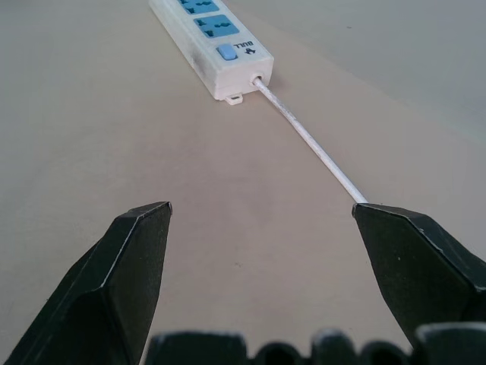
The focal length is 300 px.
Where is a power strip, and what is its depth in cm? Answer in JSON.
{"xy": [223, 52], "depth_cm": 25.5}
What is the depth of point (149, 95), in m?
0.282
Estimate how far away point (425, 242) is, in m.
0.067
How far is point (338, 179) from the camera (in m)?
0.247
